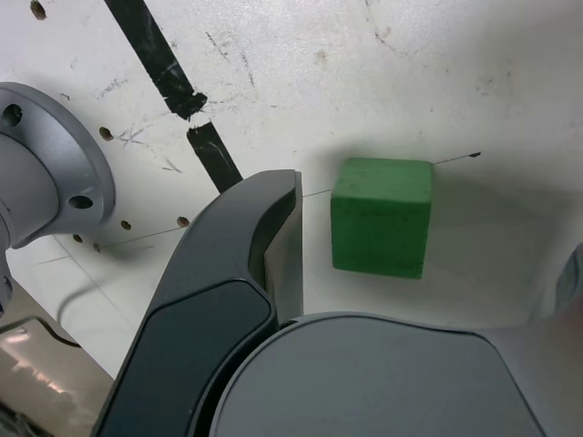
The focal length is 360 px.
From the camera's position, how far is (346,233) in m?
0.144

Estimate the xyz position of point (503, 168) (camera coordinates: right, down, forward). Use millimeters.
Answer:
(93, -22, 152)

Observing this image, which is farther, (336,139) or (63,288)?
(63,288)

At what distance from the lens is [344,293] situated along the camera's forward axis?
223 mm

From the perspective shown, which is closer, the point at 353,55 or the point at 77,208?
the point at 353,55

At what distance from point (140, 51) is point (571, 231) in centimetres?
21.9

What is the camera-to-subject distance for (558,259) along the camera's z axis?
168 mm

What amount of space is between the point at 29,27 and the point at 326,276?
0.212 m

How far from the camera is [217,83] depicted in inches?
6.71

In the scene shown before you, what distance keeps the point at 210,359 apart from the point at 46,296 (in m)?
0.377

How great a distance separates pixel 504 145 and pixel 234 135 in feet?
0.406

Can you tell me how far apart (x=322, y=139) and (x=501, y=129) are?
0.247 ft

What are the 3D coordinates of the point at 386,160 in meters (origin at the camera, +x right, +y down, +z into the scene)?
(0.045, -0.027, 0.165)

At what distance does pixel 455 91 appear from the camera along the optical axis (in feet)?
0.464

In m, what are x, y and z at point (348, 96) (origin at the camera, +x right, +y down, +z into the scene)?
(0.026, -0.054, 0.155)

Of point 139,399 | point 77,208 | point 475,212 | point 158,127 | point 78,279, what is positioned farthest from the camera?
point 78,279

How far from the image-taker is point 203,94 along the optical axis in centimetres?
17.6

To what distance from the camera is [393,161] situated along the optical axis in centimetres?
16.3

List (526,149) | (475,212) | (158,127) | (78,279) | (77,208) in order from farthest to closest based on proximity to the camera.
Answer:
(78,279)
(77,208)
(158,127)
(475,212)
(526,149)

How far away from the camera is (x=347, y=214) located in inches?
5.49

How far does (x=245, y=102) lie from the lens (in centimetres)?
17.1

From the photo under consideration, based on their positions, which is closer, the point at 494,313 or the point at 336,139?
the point at 336,139

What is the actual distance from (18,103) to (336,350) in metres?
0.235
